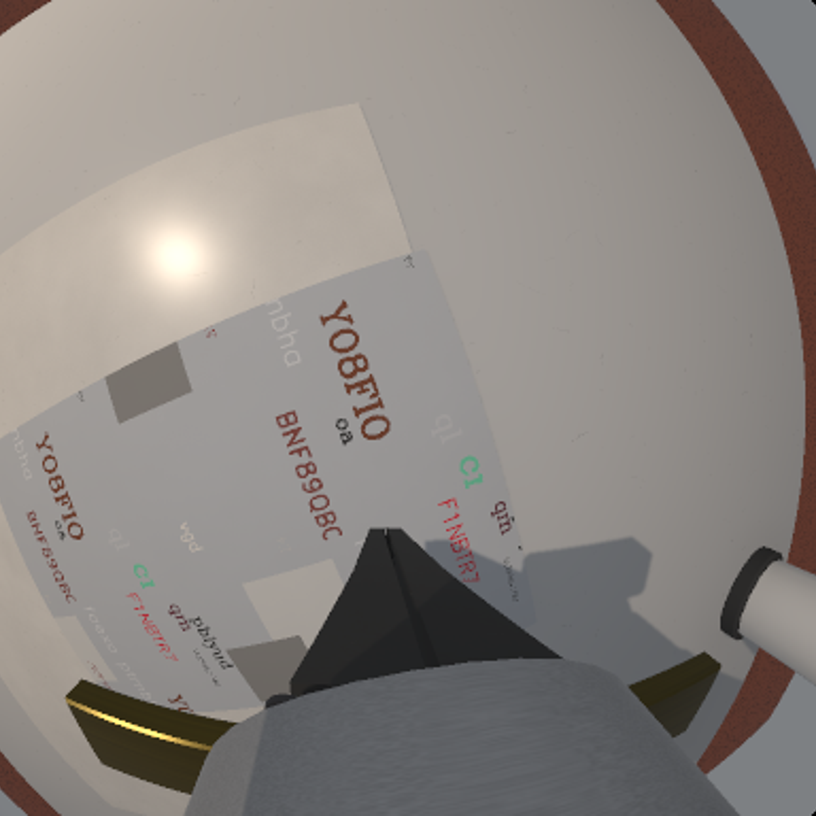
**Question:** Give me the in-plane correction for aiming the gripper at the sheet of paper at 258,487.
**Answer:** Left by 2.2 in / up by 0.3 in.

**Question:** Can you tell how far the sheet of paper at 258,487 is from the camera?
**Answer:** Roughly 6.6 in.

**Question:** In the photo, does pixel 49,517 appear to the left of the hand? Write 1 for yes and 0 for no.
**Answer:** 1

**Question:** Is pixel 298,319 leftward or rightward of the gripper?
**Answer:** Left.

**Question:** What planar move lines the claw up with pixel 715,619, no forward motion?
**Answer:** Right by 12.0 in / down by 5.6 in.

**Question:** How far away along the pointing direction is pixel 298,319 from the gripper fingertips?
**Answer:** Roughly 1.7 in.

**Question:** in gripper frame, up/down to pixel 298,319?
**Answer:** Up by 3.3 in.

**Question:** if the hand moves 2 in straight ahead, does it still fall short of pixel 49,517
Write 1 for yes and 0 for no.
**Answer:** 0

